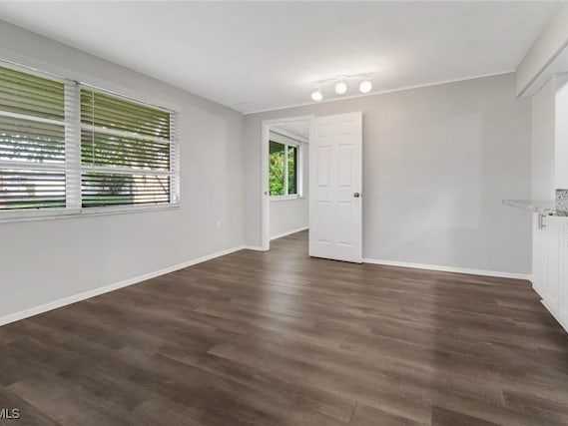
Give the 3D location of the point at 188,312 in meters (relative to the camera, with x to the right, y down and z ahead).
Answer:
(-0.86, 0.89, 2.69)

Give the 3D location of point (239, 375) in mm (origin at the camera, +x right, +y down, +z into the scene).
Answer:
(-265, 950, 1778)

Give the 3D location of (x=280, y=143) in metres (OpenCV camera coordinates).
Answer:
(-0.11, -1.65, 7.26)

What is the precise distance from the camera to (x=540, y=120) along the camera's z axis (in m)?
3.33

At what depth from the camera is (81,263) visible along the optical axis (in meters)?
2.98

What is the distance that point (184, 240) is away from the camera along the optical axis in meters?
4.28

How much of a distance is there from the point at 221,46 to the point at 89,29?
1129 mm

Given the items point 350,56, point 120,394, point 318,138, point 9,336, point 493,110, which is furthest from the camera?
point 318,138

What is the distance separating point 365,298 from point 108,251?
109 inches

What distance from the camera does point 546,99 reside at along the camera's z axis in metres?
3.13

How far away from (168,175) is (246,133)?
1964 millimetres

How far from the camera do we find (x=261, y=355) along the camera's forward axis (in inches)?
78.8

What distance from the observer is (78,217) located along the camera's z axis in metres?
2.95

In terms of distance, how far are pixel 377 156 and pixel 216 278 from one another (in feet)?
9.24

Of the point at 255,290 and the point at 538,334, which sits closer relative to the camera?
the point at 538,334

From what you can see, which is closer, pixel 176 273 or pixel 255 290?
pixel 255 290

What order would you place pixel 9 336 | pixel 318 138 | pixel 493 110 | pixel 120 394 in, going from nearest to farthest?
pixel 120 394 < pixel 9 336 < pixel 493 110 < pixel 318 138

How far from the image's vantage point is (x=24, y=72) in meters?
2.55

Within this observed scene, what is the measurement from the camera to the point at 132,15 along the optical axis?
2378 mm

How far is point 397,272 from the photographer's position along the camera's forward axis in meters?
4.04

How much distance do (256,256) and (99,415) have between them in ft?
11.7

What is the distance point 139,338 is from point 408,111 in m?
4.12

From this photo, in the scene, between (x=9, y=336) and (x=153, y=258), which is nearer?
(x=9, y=336)
